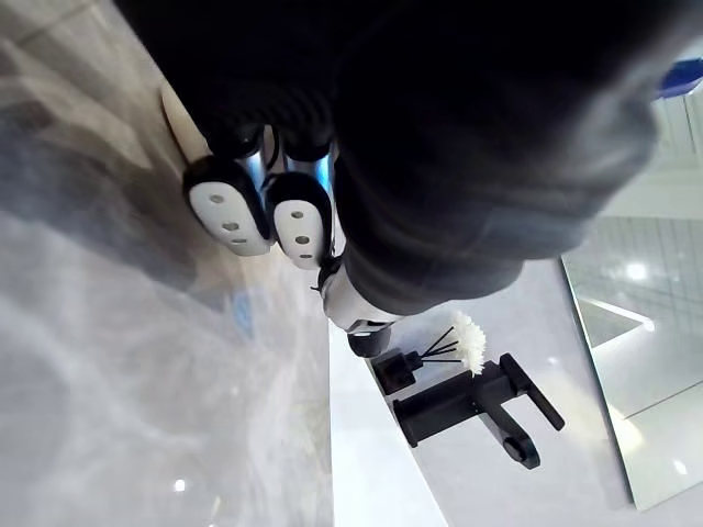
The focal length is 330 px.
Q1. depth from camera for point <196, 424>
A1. Approx. 9.8 cm.

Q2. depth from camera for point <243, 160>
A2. Approx. 9.4 cm.

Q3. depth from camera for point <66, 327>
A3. Approx. 6.8 cm.

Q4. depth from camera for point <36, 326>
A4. Approx. 6.3 cm.

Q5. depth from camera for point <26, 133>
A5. Approx. 6.9 cm.

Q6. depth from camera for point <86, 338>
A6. Approx. 7.1 cm.

